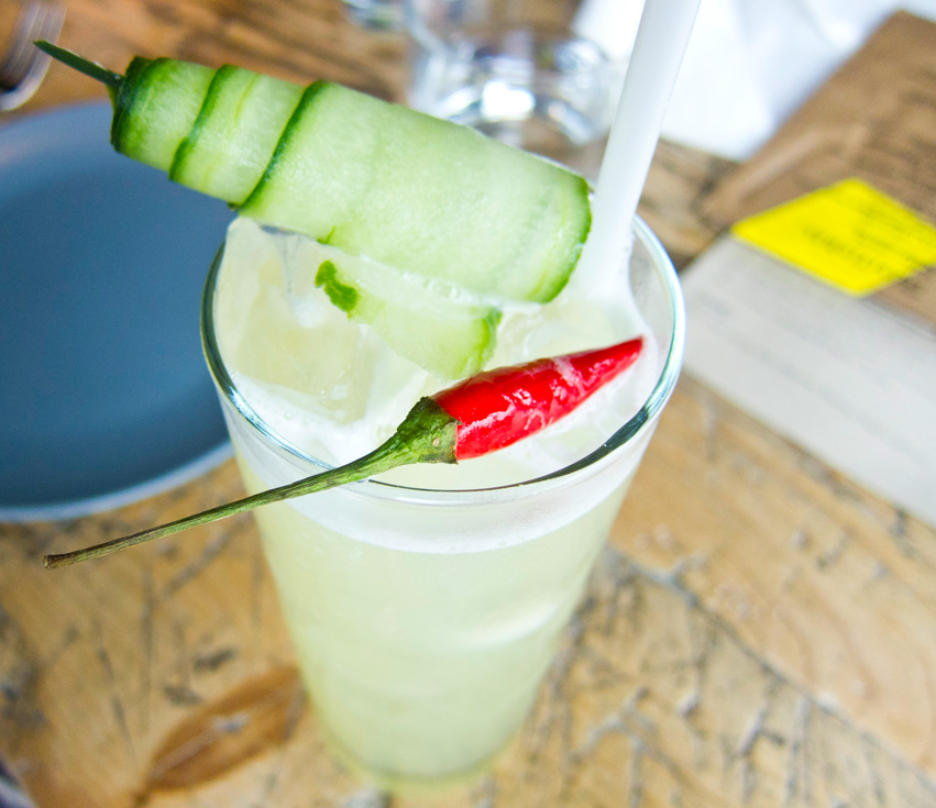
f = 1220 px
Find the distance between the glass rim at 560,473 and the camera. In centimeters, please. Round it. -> The glass rim at 560,473 sits about 20 cm away.
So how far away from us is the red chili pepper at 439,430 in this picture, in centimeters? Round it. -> 19 cm, roughly.
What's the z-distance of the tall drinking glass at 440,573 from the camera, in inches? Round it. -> I'd say 9 in.
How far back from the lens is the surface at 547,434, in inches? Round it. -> The surface at 547,434 sits about 9 in away.
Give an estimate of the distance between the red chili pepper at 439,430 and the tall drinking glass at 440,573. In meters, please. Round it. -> That's roughly 0.04 m.
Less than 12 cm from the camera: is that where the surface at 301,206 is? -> no
